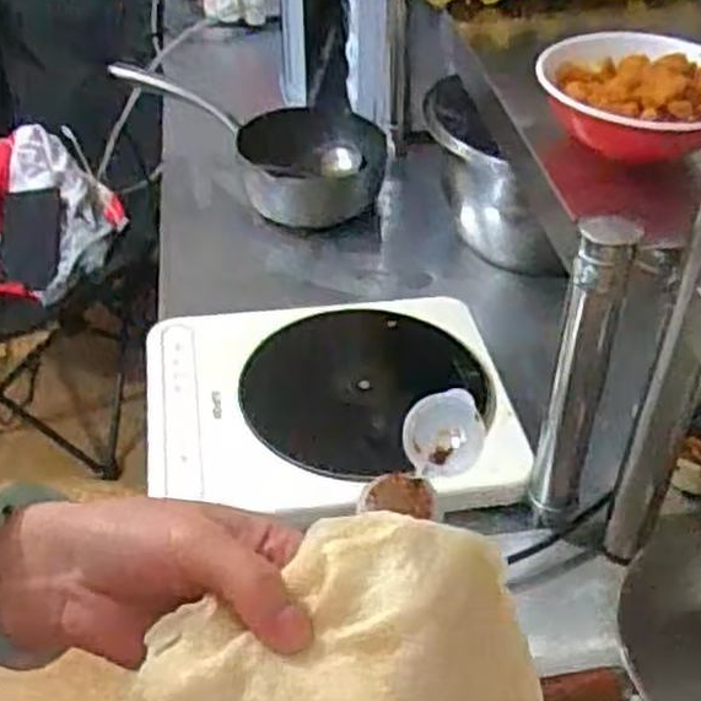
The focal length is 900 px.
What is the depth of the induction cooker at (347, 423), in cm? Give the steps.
Edge pixels: (147, 421), (512, 405)
True size ≈ 32.5 cm
Size in the image = √((512 - 147)² + (421 - 405)²) = 365 px
Distance = focal length × true size / size in the image = 900 × 32.5 / 365 = 80.1 cm
